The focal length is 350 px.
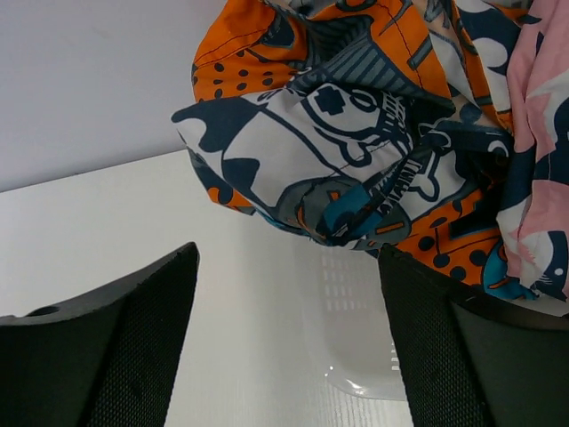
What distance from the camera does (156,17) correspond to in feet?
0.749

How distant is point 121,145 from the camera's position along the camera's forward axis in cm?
37.5

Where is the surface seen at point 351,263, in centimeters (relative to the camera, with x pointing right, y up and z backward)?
(6.6, -5.0, -36.6)

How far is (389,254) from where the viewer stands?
5.22 inches

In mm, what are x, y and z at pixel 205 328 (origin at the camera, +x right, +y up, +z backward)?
(-97, -129, -394)

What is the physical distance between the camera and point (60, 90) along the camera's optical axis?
0.930 ft

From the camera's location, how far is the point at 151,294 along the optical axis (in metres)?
0.097

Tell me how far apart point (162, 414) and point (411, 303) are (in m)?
0.085

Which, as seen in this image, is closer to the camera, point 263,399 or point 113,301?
point 113,301

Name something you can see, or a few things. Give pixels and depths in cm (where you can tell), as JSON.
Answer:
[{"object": "pink cloth", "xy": [542, 115]}, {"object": "teal-and-orange shorts", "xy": [356, 133]}, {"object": "basket wall", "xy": [356, 348], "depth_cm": 34.0}]

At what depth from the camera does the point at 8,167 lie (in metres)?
0.397

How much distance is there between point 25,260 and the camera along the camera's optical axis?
1.679ft

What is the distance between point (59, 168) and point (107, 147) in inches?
3.45

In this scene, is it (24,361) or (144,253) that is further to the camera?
(144,253)

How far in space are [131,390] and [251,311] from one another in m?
0.305

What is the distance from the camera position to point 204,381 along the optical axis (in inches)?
14.80

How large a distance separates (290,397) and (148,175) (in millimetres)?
320

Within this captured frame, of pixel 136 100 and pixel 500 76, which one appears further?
pixel 136 100
